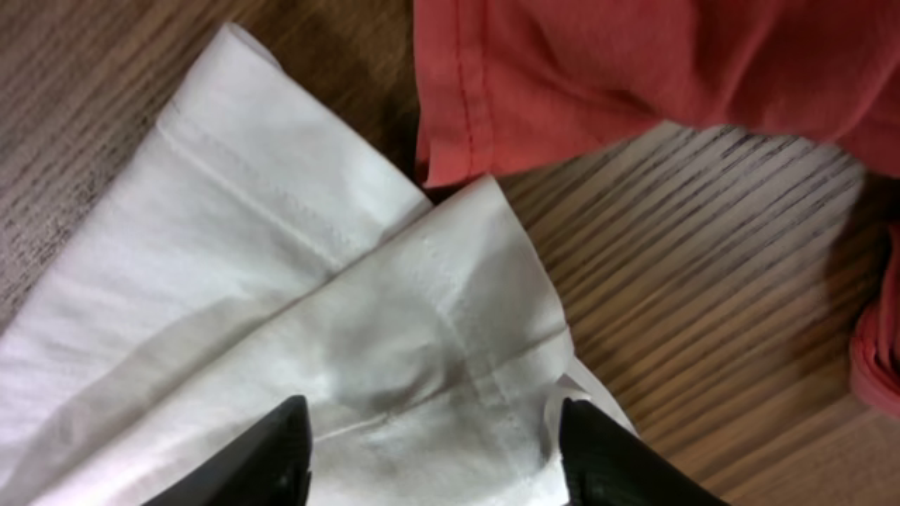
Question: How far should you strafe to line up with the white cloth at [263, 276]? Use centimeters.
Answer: I'd say 4.3 cm to the left.

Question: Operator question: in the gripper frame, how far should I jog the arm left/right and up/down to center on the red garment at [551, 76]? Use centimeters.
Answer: Move the gripper 2.1 cm to the right and 6.5 cm up.

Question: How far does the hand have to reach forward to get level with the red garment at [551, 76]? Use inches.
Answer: Looks like 0.9 in.

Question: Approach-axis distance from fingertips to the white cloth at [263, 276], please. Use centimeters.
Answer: 2.3 cm or so.

